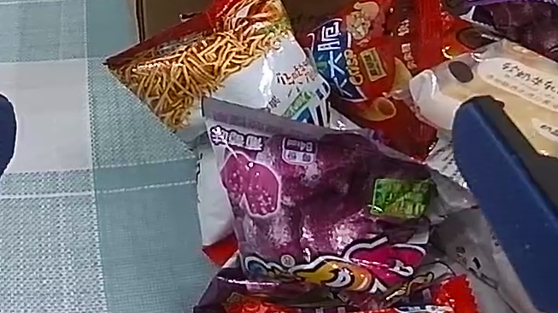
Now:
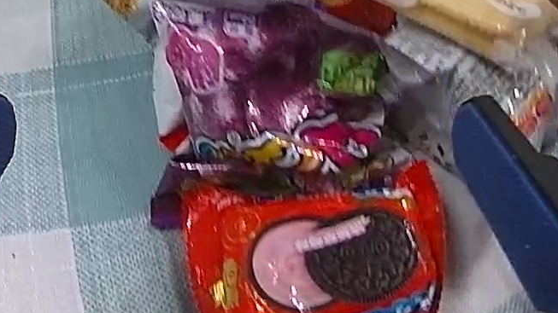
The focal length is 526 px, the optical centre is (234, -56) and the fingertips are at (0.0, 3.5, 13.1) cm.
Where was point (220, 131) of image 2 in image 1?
[274, 254]
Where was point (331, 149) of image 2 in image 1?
[380, 270]
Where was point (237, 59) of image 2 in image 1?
[295, 185]
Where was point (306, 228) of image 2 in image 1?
out of view
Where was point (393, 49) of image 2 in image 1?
[442, 176]
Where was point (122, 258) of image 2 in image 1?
out of view
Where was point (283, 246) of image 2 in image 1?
out of view
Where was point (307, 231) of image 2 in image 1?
out of view
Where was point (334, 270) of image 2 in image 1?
out of view
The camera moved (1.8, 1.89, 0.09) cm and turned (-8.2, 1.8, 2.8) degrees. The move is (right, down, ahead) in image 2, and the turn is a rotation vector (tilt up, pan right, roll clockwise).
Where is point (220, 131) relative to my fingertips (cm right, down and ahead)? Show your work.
Same point in image 1: (274, 254)
Lens distortion: too large to triangulate
Depth by eye ≈ 17.3 cm
Right of the camera ≈ -0.5 cm
Down from the camera ≈ 6.5 cm
From the fingertips = (right, down, depth) − fingertips = (-0.5, 6.5, 17.3) − (0.0, 3.5, 13.1) = (-0.5, 3.0, 4.2) cm
If I closed now, would that point be between the fingertips? no
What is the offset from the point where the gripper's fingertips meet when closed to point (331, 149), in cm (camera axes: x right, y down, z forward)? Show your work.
Same point in image 1: (380, 270)
Lens distortion: too large to triangulate
Depth by eye ≈ 17.4 cm
Right of the camera ≈ 3.4 cm
Down from the camera ≈ 7.3 cm
From the fingertips = (right, down, depth) − fingertips = (3.4, 7.3, 17.4) − (0.0, 3.5, 13.1) = (3.4, 3.8, 4.3) cm
If I closed now, would that point be between the fingertips? no
